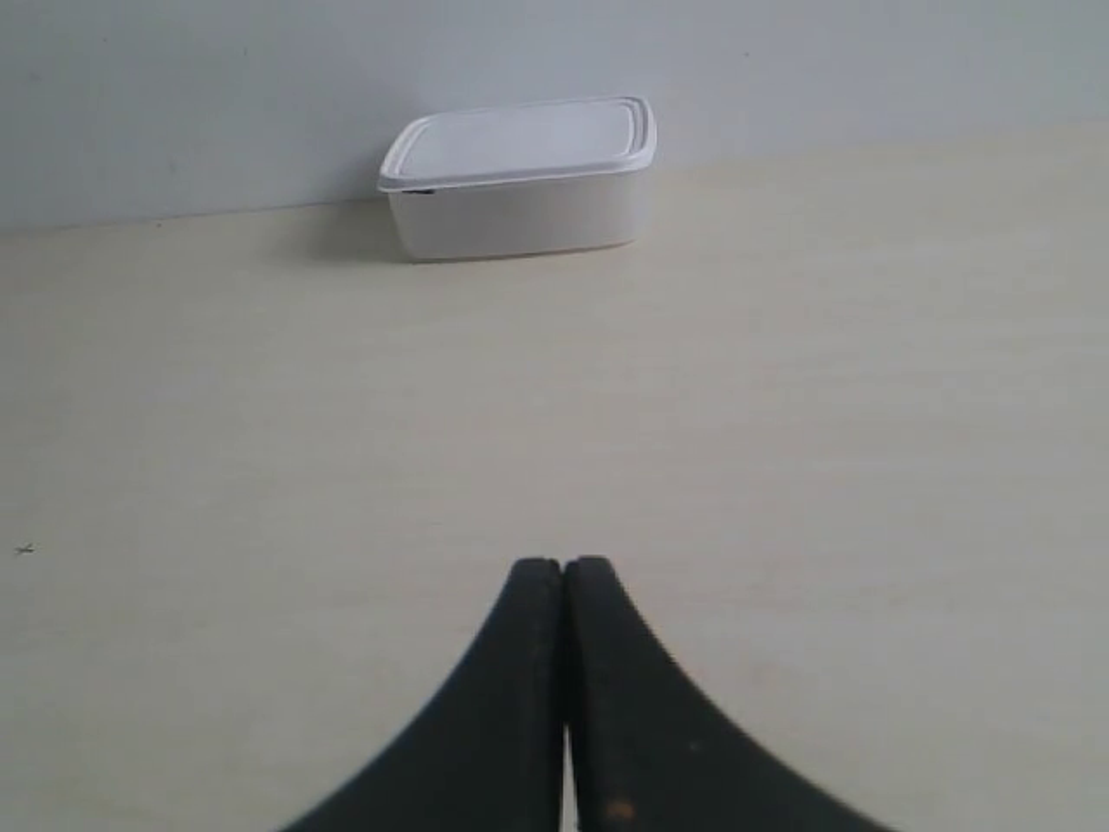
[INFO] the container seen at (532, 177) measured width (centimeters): 17
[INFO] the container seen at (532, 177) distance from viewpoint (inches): 22
